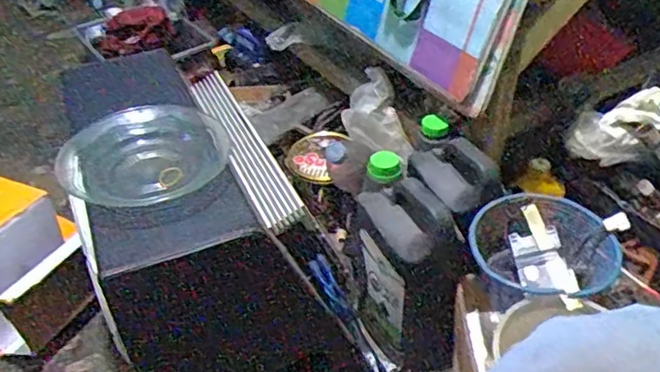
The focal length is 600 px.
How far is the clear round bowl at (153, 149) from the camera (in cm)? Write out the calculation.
Opposite edges: (56, 177), (227, 134)
Physical size ~ 24.5 cm
Apparent size = sqrt((227 - 56)**2 + (177 - 134)**2) = 176 px
Distance from the camera = focal length * physical size / apparent size = 600 * 24.5 / 176 = 83.5 cm
